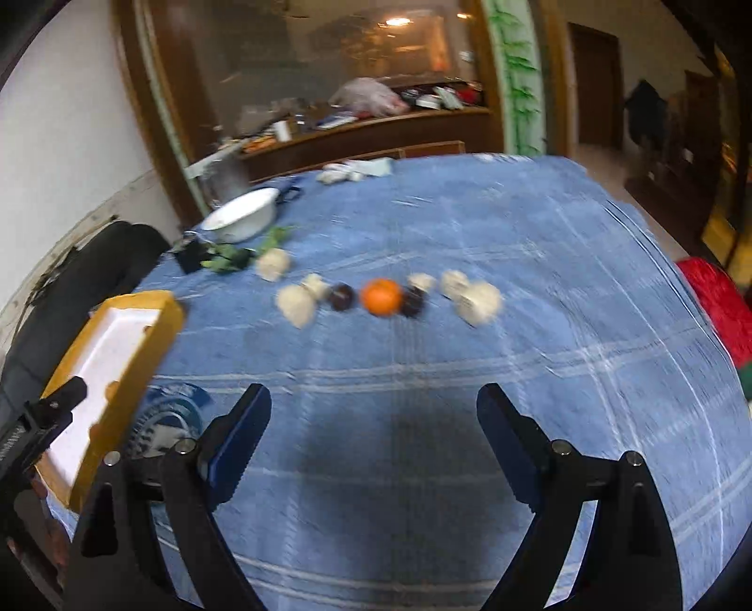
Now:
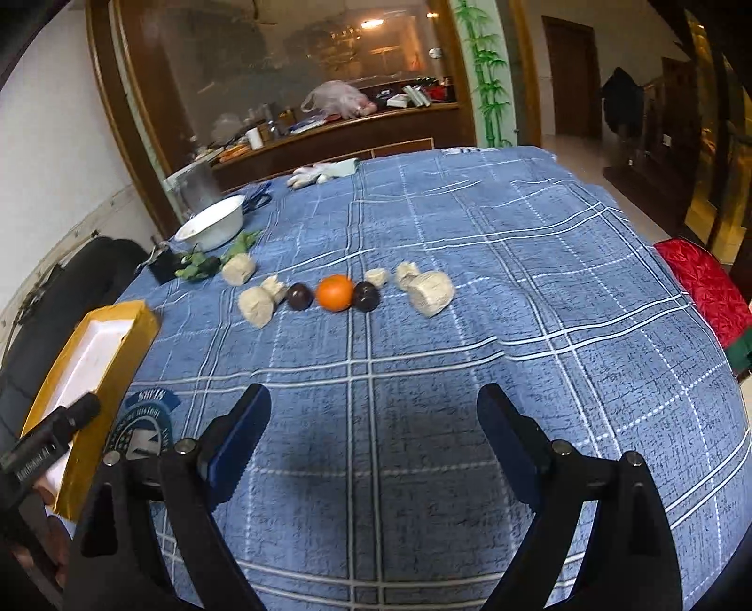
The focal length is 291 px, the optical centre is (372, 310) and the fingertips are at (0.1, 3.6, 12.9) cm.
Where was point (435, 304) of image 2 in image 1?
[481, 314]
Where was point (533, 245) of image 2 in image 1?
[571, 261]
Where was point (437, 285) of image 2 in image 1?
[483, 296]
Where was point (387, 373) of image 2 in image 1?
[435, 381]
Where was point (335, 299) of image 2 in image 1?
[382, 303]
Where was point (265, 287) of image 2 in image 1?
[306, 286]
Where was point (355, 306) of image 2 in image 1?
[400, 311]
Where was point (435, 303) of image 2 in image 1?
[481, 314]
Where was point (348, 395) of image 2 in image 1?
[395, 402]
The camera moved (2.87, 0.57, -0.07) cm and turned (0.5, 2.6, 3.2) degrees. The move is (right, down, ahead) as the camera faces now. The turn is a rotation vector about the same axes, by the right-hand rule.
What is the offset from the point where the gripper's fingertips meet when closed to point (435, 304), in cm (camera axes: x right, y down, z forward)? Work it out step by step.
In image 1: (481, 314)
Lens distortion: too large to triangulate
Depth by eye ≈ 22.2 cm
Right of the camera = (x - centre x) * depth / focal length = (435 - 372) * 22.2 / 291 = 4.8 cm
Down from the camera = (y - centre y) * depth / focal length = (304 - 310) * 22.2 / 291 = -0.5 cm
From the fingertips = (right, down, depth) - fingertips = (4.8, -0.5, 22.2) - (0.1, 3.6, 12.9) = (4.7, -4.1, 9.3) cm
Between the fingers? no
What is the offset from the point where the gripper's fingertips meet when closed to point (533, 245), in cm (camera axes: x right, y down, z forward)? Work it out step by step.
In image 1: (571, 261)
Lens distortion: too large to triangulate
Depth by eye ≈ 27.2 cm
Right of the camera ≈ 17.4 cm
Down from the camera ≈ -7.0 cm
From the fingertips = (right, down, depth) - fingertips = (17.4, -7.0, 27.2) - (0.1, 3.6, 12.9) = (17.3, -10.6, 14.3) cm
Between the fingers? no
